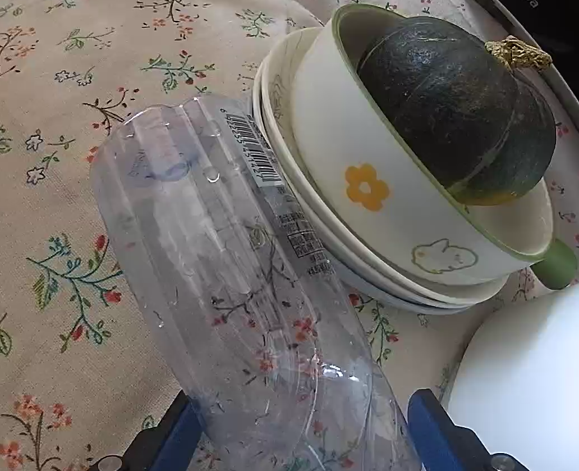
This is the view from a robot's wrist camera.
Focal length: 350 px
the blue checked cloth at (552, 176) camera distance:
not in frame
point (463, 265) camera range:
0.110 m
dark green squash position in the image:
(462, 117)
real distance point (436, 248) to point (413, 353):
0.070 m
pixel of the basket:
basket not visible
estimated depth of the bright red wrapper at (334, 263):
not visible
